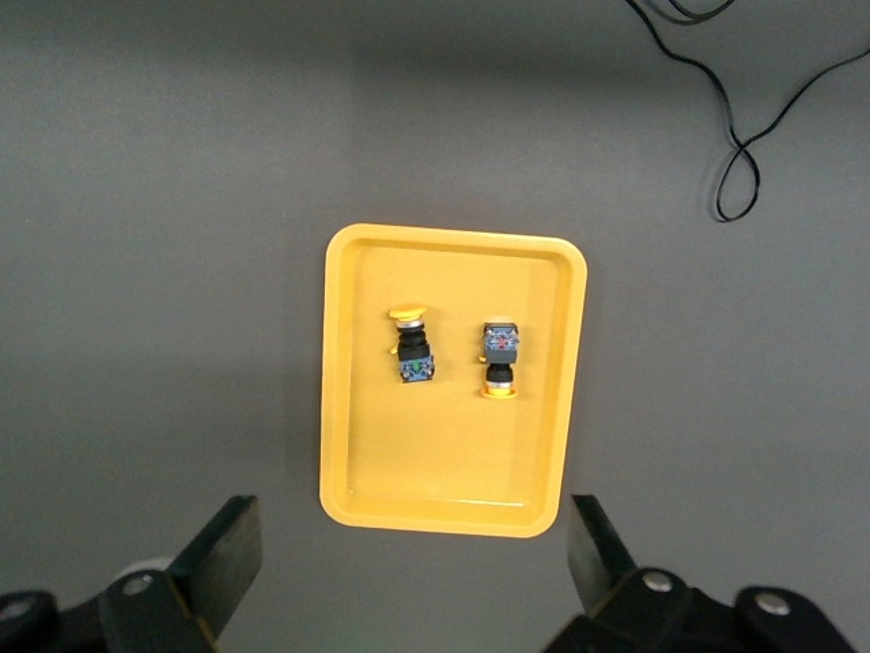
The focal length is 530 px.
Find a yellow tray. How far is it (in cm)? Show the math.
Position in the image: (430, 455)
Edge pixels: (437, 531), (459, 231)
Size in pixels = √((459 - 437)² + (531 - 231)²) = 301 px
Actual size ≈ 33.3 cm
Depth = focal length · actual size / size in pixels = 530 · 33.3 / 301 = 58.6 cm
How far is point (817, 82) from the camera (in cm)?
52.1
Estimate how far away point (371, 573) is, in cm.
63.1
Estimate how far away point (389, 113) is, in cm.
53.4
